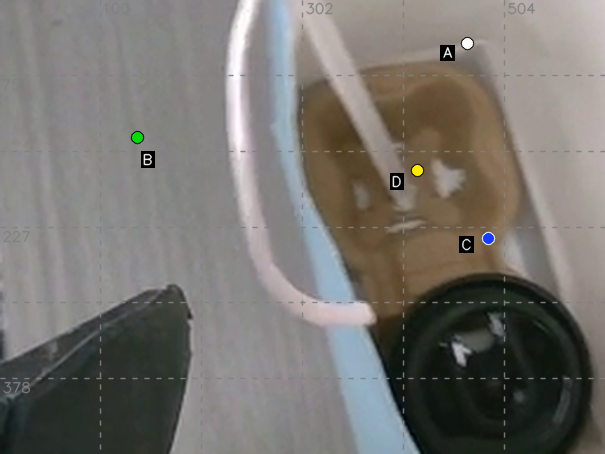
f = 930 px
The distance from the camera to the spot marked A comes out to 46.5cm.
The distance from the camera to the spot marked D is 48.6cm.
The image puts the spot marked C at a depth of 45.2cm.
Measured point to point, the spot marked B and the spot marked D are 14.8cm apart.
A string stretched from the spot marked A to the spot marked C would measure 10.1cm.
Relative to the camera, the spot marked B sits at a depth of 50.7cm.
